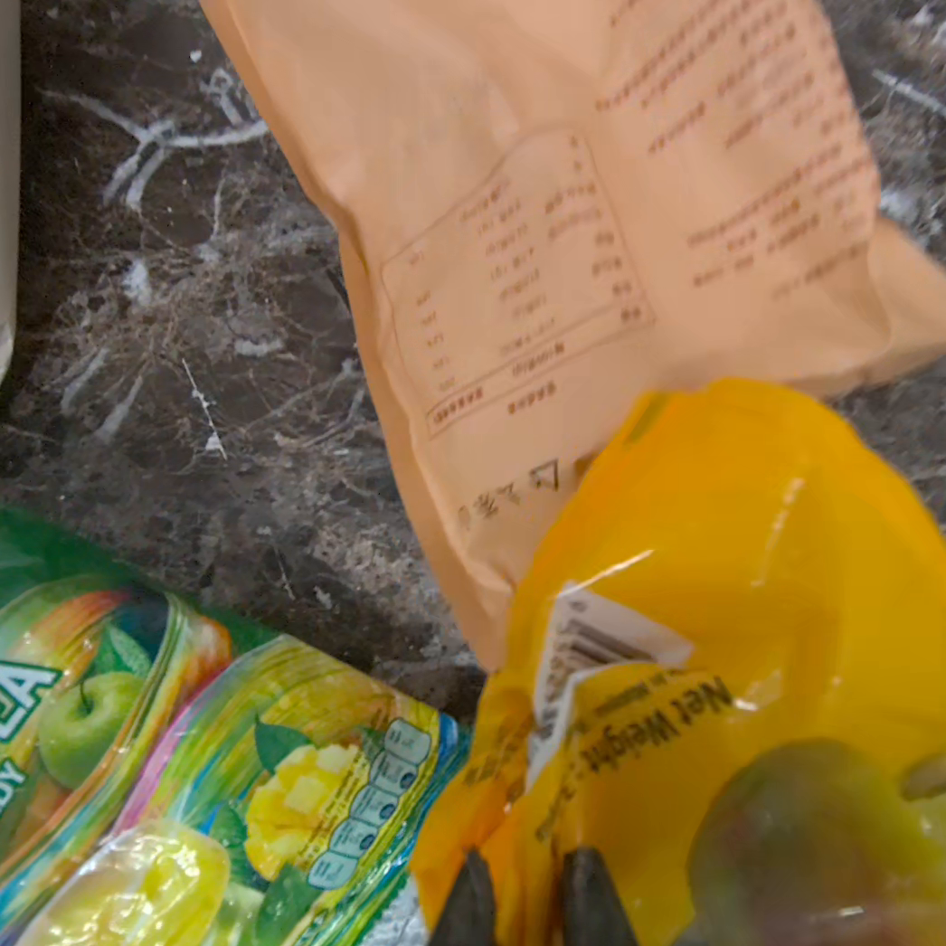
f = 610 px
(1) Direction check: does moving the tan pouch to the green packet mean going left or right in the image?
Solution: left
(2) Considering only the image's vertical axis, to reach the green packet, which way does the tan pouch need to move?
Solution: down
